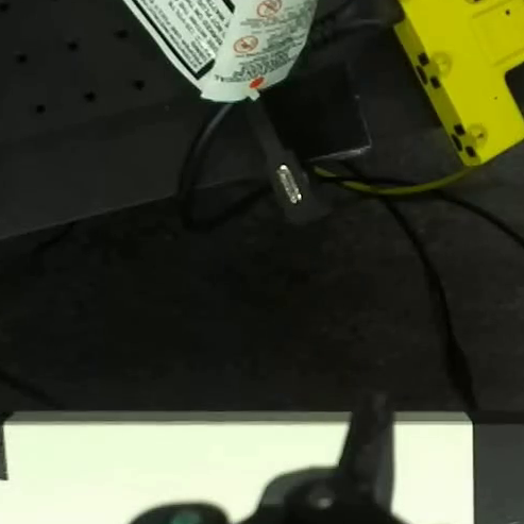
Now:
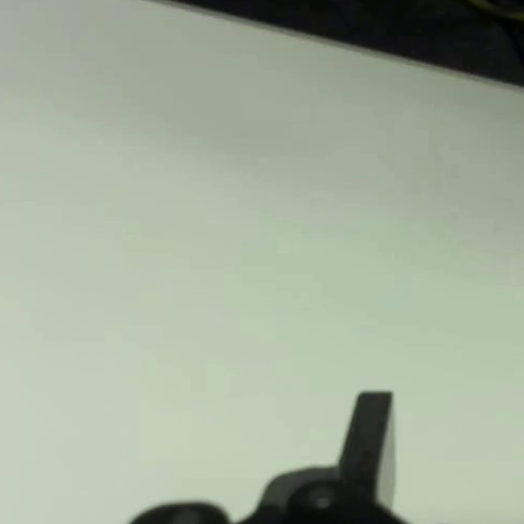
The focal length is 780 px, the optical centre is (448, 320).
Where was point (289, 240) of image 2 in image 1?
hidden
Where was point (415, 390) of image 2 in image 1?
out of view
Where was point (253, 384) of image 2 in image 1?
out of view
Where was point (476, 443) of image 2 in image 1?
out of view
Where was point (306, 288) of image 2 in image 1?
out of view
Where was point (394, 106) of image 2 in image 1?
hidden
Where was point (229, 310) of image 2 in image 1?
out of view
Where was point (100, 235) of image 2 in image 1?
out of view
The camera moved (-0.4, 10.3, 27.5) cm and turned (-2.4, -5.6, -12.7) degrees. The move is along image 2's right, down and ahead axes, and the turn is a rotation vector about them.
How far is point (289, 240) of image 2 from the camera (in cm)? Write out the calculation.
Same point in image 1: hidden, so can't triangulate
Depth ≈ 21.7 cm
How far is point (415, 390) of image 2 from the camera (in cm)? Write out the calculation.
Same point in image 1: out of view, so can't triangulate
Depth ≈ 22.6 cm
